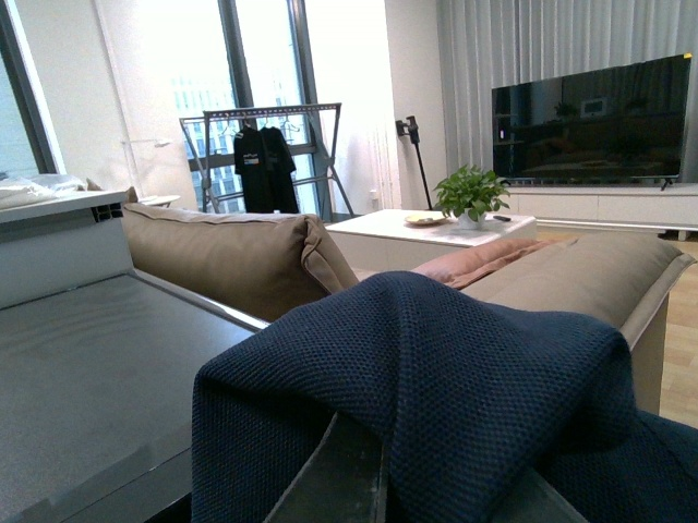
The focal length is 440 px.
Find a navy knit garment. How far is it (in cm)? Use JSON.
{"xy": [457, 382], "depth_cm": 6.7}
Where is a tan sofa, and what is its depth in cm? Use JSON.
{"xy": [240, 251], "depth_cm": 73.6}
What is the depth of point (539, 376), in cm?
6.8
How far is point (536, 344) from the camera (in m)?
0.07
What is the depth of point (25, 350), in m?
0.39
